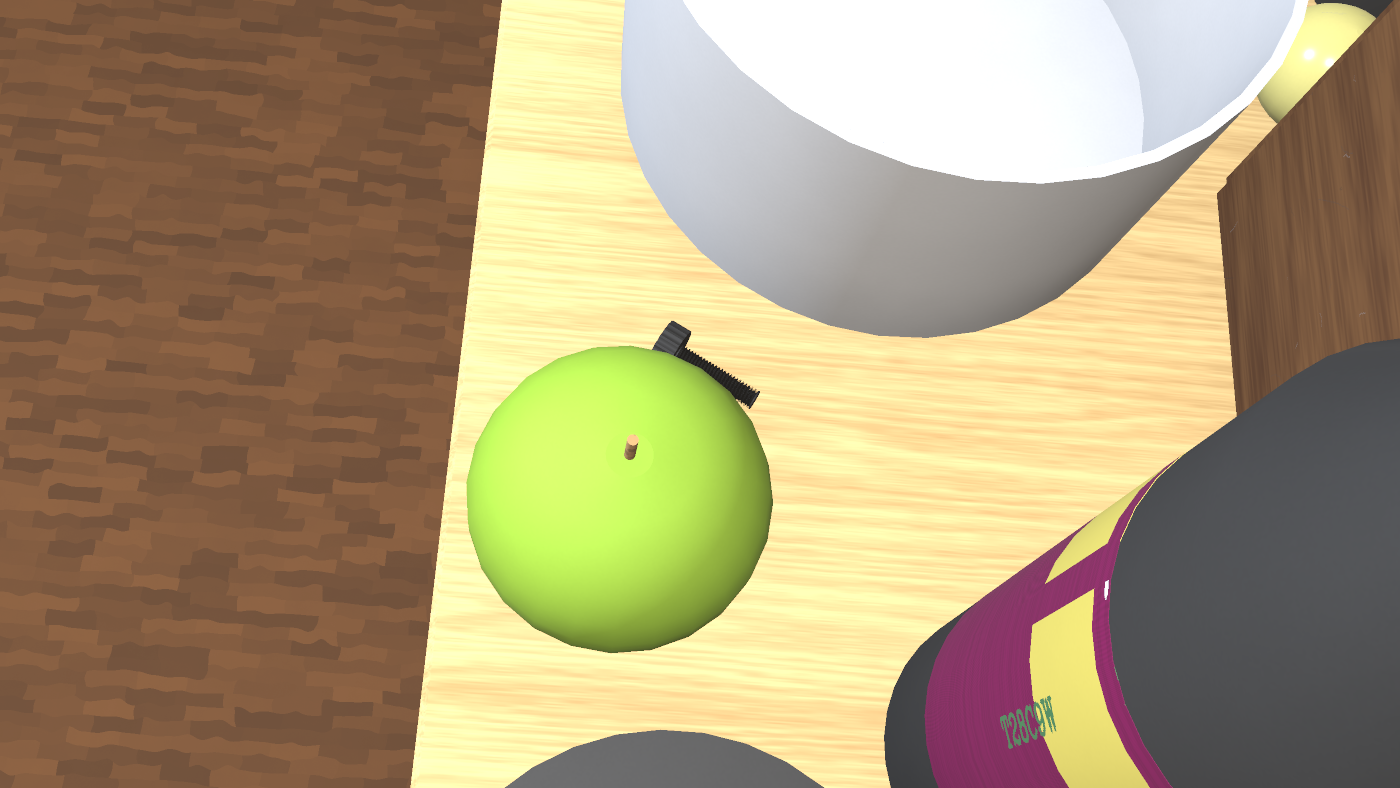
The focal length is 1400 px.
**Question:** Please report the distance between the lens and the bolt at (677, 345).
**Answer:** ~0.38 m.

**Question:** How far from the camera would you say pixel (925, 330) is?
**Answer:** ~0.40 m.

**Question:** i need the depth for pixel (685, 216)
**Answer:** ~0.40 m.

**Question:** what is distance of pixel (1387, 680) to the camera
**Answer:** ~0.17 m.

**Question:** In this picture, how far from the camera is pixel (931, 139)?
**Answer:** ~0.42 m.

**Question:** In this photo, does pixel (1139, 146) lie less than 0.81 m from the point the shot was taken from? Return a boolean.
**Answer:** True

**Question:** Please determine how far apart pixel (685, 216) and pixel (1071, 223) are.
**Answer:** ~0.11 m.

